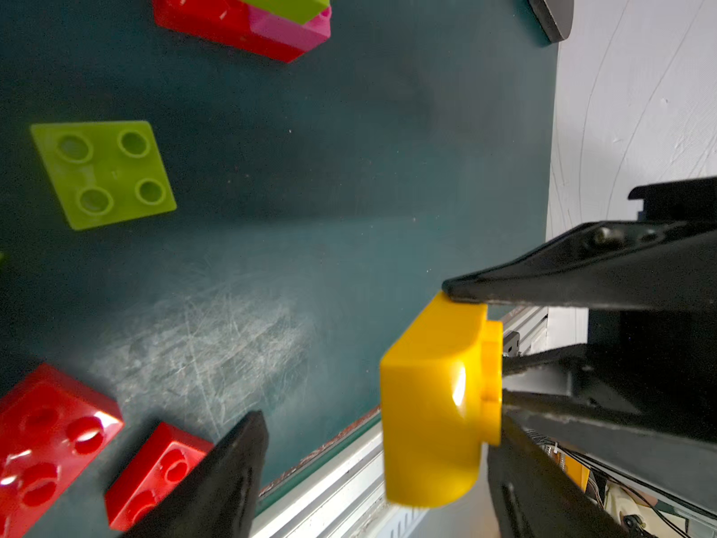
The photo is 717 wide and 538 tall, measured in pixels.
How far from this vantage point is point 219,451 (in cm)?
7.9

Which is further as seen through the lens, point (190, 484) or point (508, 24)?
point (508, 24)

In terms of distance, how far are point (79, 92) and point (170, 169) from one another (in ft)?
0.11

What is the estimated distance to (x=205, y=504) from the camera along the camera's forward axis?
6.7cm

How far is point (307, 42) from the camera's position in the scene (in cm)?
14.6

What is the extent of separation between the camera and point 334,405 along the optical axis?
0.22 meters

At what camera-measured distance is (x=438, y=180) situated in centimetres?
27.3

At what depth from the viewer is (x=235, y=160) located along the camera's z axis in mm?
152

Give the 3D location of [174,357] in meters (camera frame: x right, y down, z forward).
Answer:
(-0.083, 0.038, 0.145)

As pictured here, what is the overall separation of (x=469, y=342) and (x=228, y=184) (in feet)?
0.43

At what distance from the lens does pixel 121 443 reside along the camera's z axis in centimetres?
13.6

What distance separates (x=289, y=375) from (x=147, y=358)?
7.5 centimetres

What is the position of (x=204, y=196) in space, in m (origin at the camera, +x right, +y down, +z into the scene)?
(-0.071, -0.032, 0.145)

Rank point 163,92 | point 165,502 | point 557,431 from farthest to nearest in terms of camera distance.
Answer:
point 163,92
point 557,431
point 165,502

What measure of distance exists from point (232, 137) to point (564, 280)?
6.02 inches

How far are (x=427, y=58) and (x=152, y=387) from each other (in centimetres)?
27.8

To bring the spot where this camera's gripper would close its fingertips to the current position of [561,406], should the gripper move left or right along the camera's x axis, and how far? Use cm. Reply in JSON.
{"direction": "right", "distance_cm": 5.8}

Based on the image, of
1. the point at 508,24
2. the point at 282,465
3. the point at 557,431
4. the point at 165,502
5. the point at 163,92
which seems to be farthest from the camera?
the point at 508,24

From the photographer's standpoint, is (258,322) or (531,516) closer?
(531,516)

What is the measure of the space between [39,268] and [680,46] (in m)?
0.75

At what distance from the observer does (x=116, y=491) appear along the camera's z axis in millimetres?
132

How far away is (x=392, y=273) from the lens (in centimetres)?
24.3

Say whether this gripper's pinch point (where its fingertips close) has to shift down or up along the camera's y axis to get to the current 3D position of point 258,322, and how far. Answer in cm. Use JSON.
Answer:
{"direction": "up", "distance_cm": 2.1}

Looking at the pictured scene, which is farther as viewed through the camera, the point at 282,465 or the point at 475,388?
the point at 282,465

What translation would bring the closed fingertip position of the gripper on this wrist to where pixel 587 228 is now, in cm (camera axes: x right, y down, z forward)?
(7.7, -6.2, 0.7)

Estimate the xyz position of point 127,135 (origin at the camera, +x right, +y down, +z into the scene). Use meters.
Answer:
(-0.081, -0.044, 0.111)

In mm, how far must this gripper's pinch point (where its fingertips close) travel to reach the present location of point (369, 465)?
186
